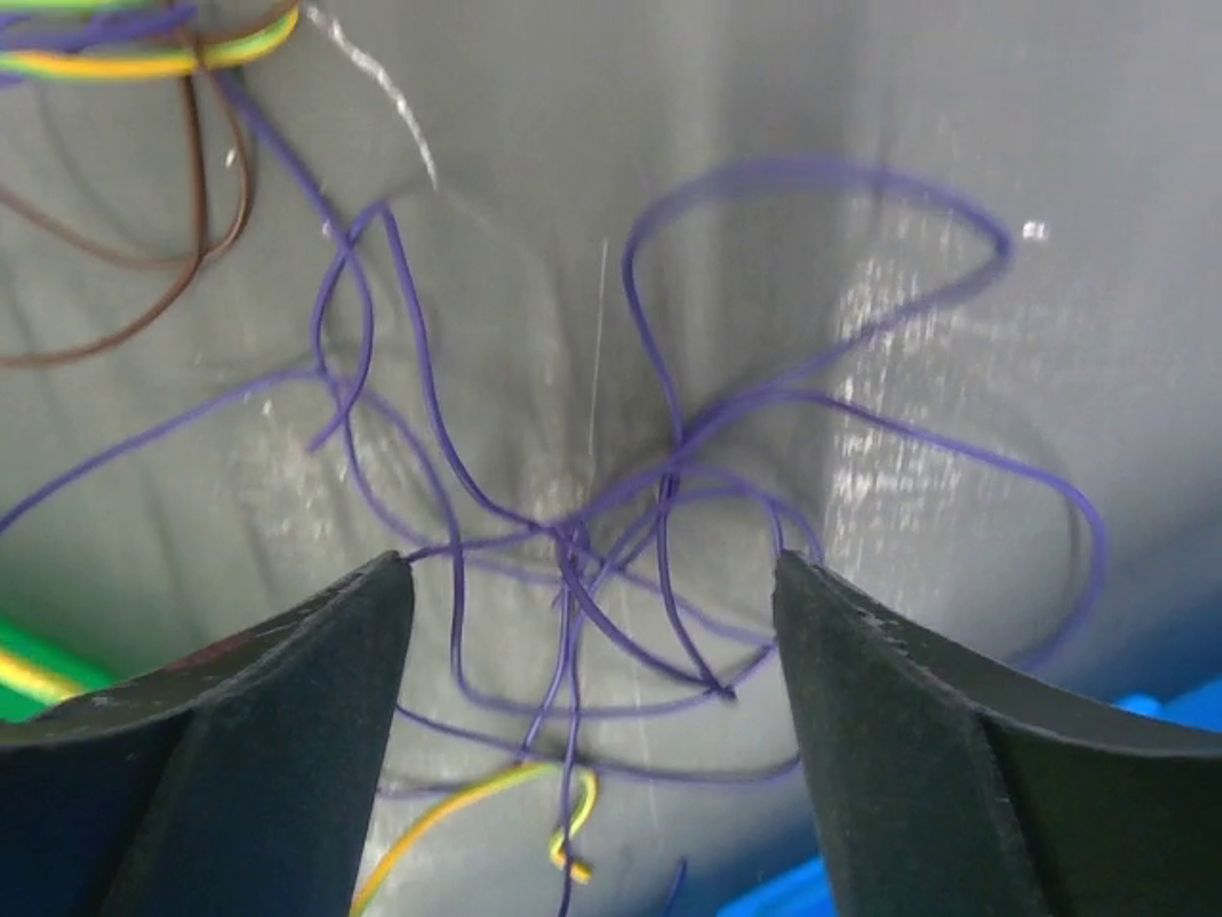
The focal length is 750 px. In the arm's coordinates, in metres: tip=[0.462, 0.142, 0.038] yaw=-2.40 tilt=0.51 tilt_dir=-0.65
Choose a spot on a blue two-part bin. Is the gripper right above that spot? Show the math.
Blue two-part bin: pixel (1198, 705)
Spot straight below the gripper: (601, 527)
Offset right in the picture ≈ 0.120 m
Offset up in the picture ≈ -0.023 m
Picture right, in the arm's axes = (cos(yaw), sin(yaw)) = (cos(-2.40), sin(-2.40)) = (-0.737, -0.675)
Picture up, in the arm's axes = (-sin(yaw), cos(yaw)) = (0.675, -0.737)
Move = offset right · picture right + offset up · picture up = 0.120 · (-0.737, -0.675) + (-0.023) · (0.675, -0.737) = (-0.104, -0.064) m
Goal = tip + move = (0.462, 0.142) + (-0.104, -0.064) = (0.358, 0.078) m
Distance to move = √((-0.104)² + (-0.064)²) = 0.122 m
Lined up (within 0.02 m)? 0.122 ≥ 0.02, so no
